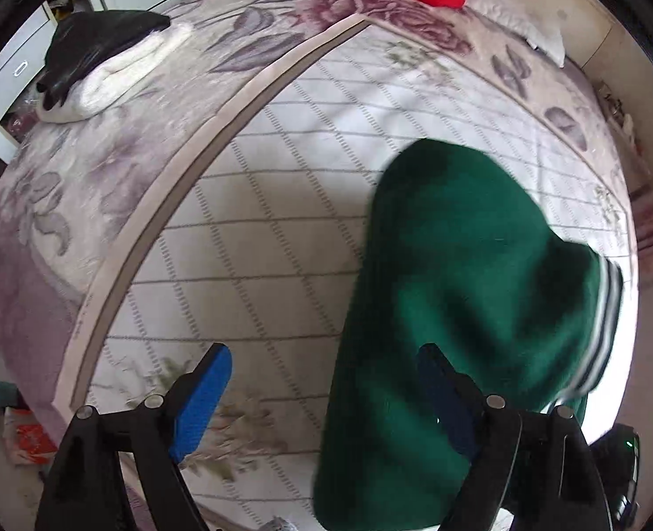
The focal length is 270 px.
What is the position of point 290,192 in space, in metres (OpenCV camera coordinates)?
(-0.038, -0.078, 0.276)

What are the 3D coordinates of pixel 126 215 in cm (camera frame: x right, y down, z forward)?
(-23.6, -6.1, 25.1)

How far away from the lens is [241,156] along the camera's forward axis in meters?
0.28

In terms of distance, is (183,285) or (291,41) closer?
(183,285)

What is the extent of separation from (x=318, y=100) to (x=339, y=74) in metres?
0.08

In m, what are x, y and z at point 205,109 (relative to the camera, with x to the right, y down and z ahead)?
(-0.166, -0.218, 0.303)

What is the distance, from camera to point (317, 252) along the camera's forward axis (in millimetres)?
262

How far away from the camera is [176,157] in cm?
27.4

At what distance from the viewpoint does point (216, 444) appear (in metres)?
0.20

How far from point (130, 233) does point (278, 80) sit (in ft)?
0.95

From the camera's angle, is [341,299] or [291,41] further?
[291,41]

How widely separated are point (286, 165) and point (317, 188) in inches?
1.80

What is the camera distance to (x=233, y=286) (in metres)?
0.24

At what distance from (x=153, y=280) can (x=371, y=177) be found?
0.26 meters

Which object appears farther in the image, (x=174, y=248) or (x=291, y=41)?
(x=291, y=41)

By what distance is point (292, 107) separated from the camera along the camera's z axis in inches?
12.21

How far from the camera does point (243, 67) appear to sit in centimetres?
33.4

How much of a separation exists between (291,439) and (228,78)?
1.578ft

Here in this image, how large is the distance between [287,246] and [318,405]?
0.16 metres

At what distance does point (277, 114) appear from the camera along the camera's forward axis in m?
0.30

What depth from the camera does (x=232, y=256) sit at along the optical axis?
25.1 cm
